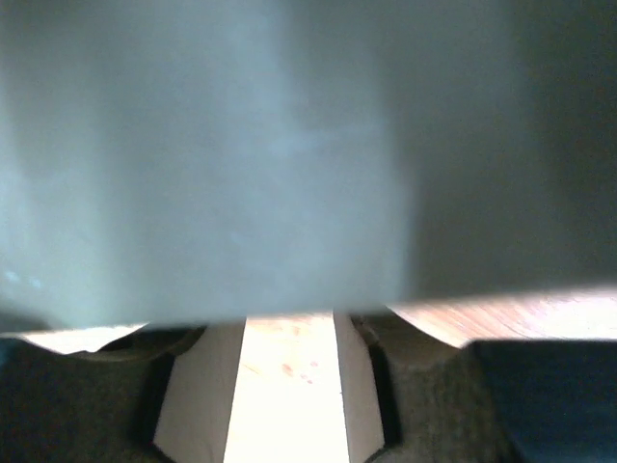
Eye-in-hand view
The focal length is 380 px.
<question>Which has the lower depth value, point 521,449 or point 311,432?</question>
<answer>point 521,449</answer>
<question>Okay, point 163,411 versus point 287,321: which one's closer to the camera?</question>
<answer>point 163,411</answer>
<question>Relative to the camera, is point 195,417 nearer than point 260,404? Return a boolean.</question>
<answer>true</answer>
